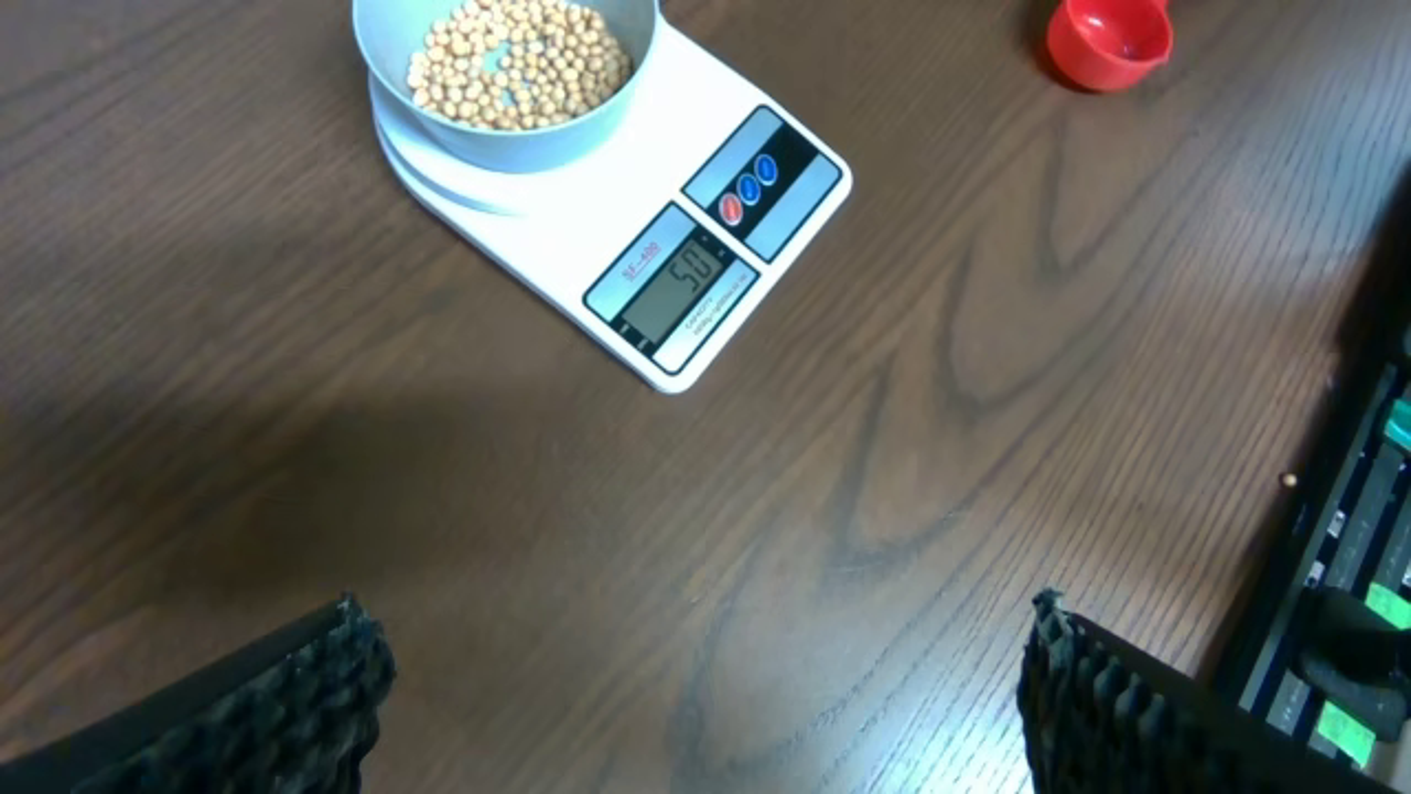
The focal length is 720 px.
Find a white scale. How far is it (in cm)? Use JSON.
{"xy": [609, 230], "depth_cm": 33.1}
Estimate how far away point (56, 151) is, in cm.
33.5
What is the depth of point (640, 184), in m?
0.34
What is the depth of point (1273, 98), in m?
0.43
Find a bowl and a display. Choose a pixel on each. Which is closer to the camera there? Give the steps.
Bowl: at (536, 155), depth ≈ 29.9 cm
Display: at (693, 267), depth ≈ 33.6 cm
Comparison: 29.9 < 33.6
Closer: bowl
